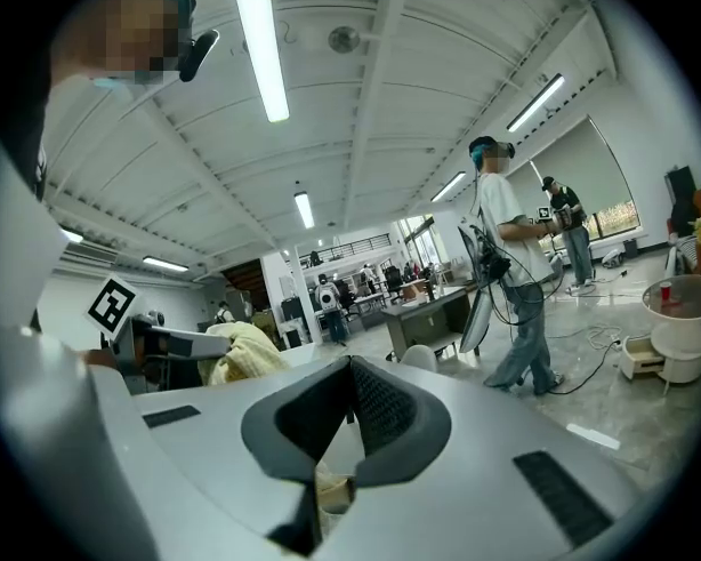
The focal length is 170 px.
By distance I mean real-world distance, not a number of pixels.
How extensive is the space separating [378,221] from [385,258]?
1.17 meters

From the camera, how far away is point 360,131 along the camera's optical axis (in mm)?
1575

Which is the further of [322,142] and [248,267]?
[248,267]

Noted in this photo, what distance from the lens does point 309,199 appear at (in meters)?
2.92

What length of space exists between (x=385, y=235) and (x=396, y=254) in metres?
0.67

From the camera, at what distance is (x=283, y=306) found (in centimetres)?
435.3

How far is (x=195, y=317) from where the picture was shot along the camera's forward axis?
403.9cm

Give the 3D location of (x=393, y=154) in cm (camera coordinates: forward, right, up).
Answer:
(227.2, 65.7, 195.1)

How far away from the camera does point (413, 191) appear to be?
363.2 cm

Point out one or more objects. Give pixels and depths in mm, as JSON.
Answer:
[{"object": "cloth", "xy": [248, 352], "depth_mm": 162}]

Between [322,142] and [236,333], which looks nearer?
[236,333]

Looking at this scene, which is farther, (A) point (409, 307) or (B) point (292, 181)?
(B) point (292, 181)

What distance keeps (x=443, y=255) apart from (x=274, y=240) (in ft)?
15.18

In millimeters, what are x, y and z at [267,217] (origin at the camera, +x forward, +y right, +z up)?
(3049, -1607, 1207)

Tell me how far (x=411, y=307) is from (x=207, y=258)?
4523mm

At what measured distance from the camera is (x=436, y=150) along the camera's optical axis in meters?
2.29

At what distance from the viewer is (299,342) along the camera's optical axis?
3649 mm

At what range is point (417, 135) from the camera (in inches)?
75.61
